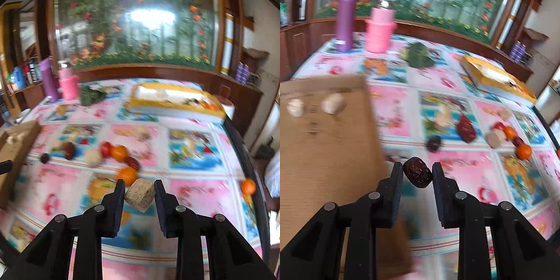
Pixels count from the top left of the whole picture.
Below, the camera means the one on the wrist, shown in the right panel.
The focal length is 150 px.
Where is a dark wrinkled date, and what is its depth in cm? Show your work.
Pixel: (417, 175)
Opposite edges: (408, 159), (427, 186)
Span in the image = √((427 - 408)² + (186 - 159)²) = 33 px
Physical span ≈ 2.8 cm
Distance = focal length × physical span / span in the image = 150 × 2.8 / 33 = 12.7 cm
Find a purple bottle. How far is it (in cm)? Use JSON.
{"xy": [345, 18], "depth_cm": 31.7}
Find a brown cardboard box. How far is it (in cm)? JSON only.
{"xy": [304, 148], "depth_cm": 16.6}
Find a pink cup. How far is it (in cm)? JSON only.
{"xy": [379, 32], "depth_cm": 36.7}
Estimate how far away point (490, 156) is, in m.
0.249
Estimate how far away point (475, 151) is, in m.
0.248
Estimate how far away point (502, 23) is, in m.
1.061
